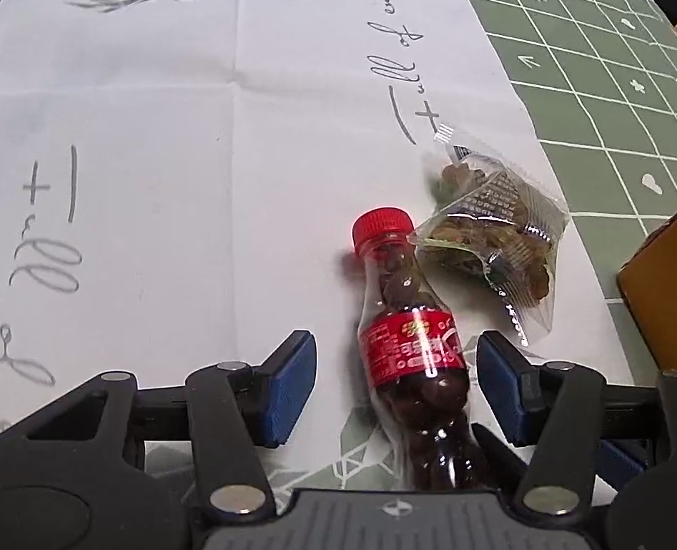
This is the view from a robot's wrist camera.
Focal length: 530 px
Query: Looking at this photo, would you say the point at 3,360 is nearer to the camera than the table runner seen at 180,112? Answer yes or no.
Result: yes
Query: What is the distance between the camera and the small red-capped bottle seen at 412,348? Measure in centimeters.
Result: ~13.8 centimeters
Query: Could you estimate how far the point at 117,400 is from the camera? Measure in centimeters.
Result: ~8.5 centimeters
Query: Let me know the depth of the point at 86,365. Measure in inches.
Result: ~6.0 inches
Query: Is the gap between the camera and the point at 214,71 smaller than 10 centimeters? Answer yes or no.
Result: no
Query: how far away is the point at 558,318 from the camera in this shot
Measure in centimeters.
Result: ~19.9 centimeters
